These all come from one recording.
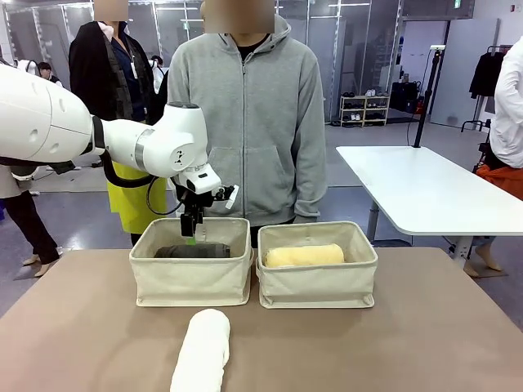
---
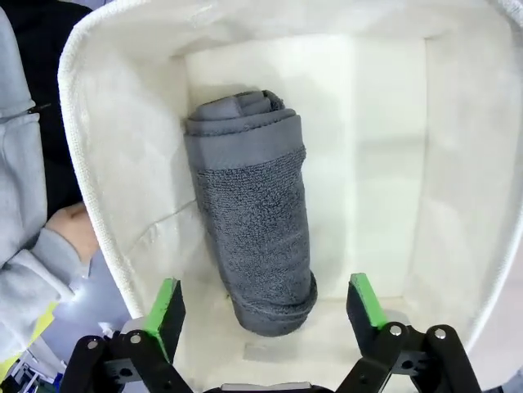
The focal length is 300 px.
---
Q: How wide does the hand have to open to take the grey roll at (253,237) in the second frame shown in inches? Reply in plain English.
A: Something like 3.0 inches.
